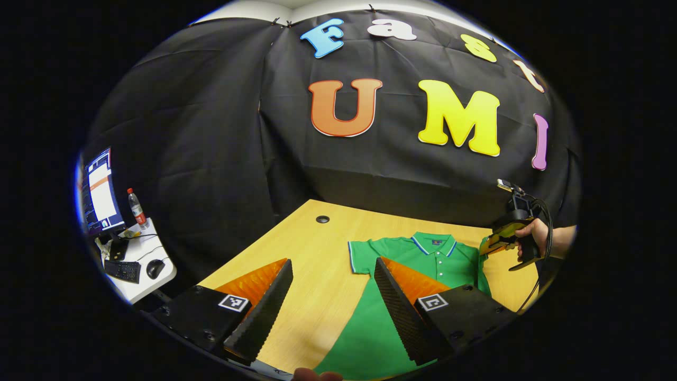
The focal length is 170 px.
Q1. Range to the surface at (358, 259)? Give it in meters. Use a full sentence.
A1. Seen from the camera, the surface at (358, 259) lies at a depth of 0.424 meters.

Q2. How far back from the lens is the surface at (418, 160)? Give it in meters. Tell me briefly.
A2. The surface at (418, 160) sits 0.550 meters from the camera.

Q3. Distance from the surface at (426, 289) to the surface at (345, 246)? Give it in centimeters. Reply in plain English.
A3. Straight-line distance, the surface at (345, 246) to the surface at (426, 289): 41.5 centimeters.

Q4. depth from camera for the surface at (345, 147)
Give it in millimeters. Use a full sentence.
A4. Along the camera's viewing axis, the surface at (345, 147) is 634 millimeters out.

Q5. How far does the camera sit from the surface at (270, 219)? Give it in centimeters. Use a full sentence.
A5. The z-distance from the camera to the surface at (270, 219) is 82.2 centimeters.

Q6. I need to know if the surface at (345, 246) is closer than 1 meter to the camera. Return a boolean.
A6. True

